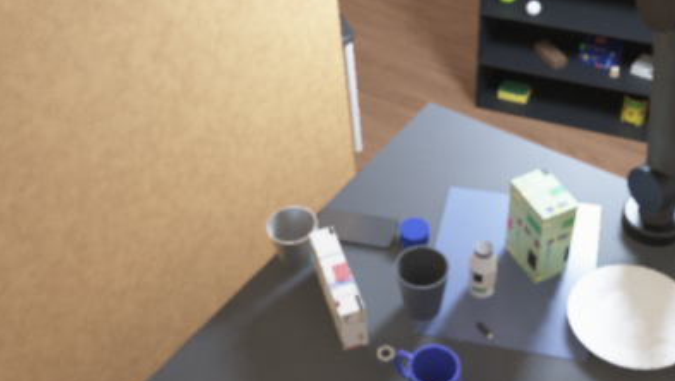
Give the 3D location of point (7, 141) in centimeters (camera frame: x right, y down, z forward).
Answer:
(-48.3, -7.1, 119.8)

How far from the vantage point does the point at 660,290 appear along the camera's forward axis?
4.253ft

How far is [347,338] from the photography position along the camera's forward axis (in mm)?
1268

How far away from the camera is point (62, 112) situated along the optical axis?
125.8 cm

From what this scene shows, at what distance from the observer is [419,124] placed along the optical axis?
1.663 meters

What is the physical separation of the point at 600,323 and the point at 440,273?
0.268 meters

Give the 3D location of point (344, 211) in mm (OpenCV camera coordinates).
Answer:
(14, 40, 1496)

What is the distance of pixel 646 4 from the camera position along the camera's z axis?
45.39 inches

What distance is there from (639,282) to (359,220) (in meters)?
0.499

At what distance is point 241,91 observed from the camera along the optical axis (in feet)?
5.194

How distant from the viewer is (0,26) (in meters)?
1.120

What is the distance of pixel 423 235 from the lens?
1409 mm

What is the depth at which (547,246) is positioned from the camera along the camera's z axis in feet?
4.208

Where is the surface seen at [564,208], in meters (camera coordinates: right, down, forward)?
(0.355, 0.028, 1.241)
